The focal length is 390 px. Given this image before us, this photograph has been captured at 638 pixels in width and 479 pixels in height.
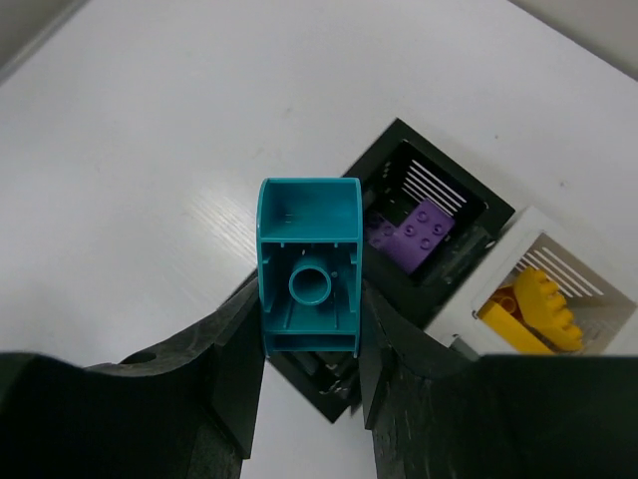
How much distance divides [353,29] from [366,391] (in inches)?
17.62

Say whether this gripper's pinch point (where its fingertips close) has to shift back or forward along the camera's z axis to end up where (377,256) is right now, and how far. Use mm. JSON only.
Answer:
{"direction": "forward", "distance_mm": 117}

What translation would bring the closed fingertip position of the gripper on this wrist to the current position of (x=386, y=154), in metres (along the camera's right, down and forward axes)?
(0.048, -0.078, 0.133)

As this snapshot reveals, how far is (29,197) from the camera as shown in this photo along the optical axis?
434mm

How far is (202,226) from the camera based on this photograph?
41.4 centimetres

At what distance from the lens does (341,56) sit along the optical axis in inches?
17.56

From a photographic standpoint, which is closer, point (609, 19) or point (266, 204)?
point (266, 204)

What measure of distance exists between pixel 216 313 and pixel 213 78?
16.29 inches

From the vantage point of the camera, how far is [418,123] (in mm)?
423

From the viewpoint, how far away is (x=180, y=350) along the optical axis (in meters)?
0.079

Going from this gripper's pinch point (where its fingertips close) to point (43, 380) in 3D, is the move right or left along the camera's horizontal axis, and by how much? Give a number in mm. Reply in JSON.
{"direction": "left", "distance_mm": 21}

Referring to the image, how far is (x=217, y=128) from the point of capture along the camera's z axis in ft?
1.431

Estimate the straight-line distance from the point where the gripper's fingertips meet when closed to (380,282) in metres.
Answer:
0.122

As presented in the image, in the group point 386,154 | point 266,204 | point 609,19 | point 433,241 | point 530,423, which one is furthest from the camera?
point 609,19

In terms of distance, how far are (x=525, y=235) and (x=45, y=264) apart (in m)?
0.465

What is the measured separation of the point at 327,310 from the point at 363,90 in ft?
1.174

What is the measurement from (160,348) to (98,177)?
42.5cm

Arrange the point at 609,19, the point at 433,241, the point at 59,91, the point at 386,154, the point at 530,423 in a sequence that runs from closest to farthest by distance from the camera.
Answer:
the point at 530,423 < the point at 386,154 < the point at 433,241 < the point at 609,19 < the point at 59,91

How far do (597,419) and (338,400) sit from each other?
0.779 ft

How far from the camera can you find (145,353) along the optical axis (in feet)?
0.251

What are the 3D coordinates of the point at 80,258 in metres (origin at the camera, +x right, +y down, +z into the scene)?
(-0.266, 0.024, 0.416)

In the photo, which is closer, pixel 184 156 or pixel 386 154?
pixel 386 154

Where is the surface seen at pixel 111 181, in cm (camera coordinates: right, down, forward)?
(-24.1, -6.2, 43.2)

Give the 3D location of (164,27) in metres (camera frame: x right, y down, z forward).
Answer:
(-0.197, -0.253, 0.469)

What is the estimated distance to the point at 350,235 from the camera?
124 mm

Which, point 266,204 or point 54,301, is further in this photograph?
point 54,301

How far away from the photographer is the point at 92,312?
0.403 meters
